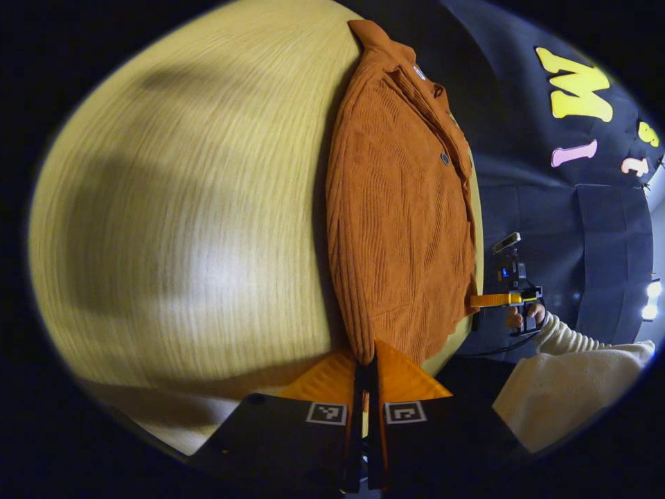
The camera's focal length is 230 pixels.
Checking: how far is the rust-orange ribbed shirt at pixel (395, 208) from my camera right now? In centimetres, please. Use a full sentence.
The distance between the lens and the rust-orange ribbed shirt at pixel (395, 208) is 16.2 centimetres.
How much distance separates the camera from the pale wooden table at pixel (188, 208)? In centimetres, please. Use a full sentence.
The pale wooden table at pixel (188, 208) is at a depth of 7.2 centimetres.
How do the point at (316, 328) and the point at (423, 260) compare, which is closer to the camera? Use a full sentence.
Of the point at (423, 260) and the point at (316, 328), the one nearer the lens is the point at (316, 328).
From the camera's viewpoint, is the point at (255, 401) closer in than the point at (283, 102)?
yes
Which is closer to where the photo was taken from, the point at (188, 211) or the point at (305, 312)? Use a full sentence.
Of the point at (188, 211) and the point at (305, 312), the camera is closer to the point at (188, 211).
